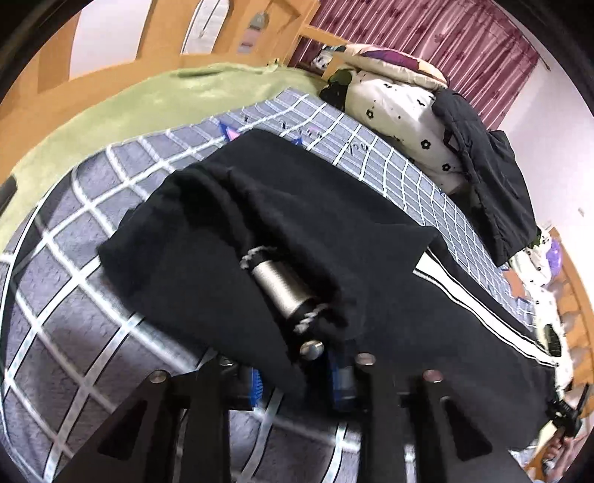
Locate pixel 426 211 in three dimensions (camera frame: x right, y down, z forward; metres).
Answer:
(0.236, -0.057, 0.370)

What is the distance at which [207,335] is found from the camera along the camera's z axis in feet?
0.30

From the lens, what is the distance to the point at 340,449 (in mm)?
84

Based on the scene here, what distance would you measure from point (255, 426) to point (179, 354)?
0.05 meters

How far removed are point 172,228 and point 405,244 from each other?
16.7cm

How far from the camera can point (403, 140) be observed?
523mm

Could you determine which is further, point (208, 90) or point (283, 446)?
point (208, 90)

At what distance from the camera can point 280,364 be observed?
0.09m

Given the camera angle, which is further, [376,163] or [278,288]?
[376,163]

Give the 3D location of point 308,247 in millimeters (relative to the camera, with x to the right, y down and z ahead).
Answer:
(5, 3, 112)

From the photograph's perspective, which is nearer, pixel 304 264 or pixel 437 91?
pixel 304 264

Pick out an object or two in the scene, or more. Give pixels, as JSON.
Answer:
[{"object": "grey checked sheet", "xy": [73, 260]}, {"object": "striped red curtain", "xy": [446, 36]}]

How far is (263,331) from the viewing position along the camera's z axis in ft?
0.31

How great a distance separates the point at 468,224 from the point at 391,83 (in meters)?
0.43

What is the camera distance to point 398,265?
0.16m

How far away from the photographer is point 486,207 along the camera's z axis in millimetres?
423

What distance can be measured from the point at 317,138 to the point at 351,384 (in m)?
0.35

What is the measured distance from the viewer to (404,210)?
0.32 m
